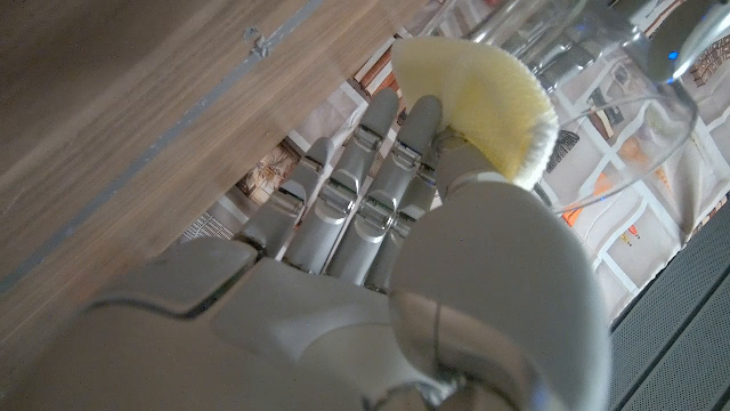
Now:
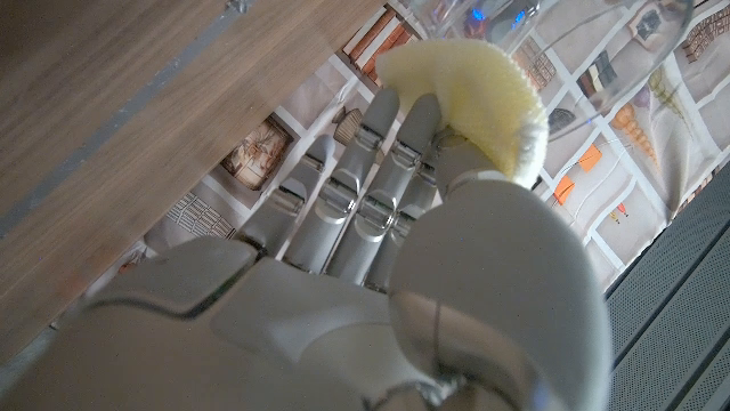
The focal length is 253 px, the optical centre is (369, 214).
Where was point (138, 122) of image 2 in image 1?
[166, 155]
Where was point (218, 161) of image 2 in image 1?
[234, 183]
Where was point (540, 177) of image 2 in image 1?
[547, 196]
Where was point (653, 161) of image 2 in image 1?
[664, 184]
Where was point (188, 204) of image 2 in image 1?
[204, 224]
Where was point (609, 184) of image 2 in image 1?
[619, 206]
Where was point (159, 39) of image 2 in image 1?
[190, 84]
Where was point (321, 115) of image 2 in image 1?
[332, 139]
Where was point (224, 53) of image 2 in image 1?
[246, 90]
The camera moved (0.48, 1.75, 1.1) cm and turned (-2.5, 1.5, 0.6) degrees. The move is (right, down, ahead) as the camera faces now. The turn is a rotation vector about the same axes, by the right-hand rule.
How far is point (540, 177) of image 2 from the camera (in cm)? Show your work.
In image 1: (547, 196)
Lens distortion: small
Corrected for the turn = (547, 196) rotated by (2.5, -1.5, -0.6) degrees = (538, 183)
Parallax in y = 183 − 177 = 6 px, too small to triangulate
Depth by eye ≈ 60.1 cm
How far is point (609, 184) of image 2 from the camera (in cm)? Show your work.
In image 1: (619, 206)
Lens distortion: small
Corrected for the turn = (619, 206) rotated by (2.5, -1.5, -0.6) degrees = (607, 193)
Parallax in y = 193 − 184 = 9 px, too small to triangulate
Depth by eye ≈ 62.9 cm
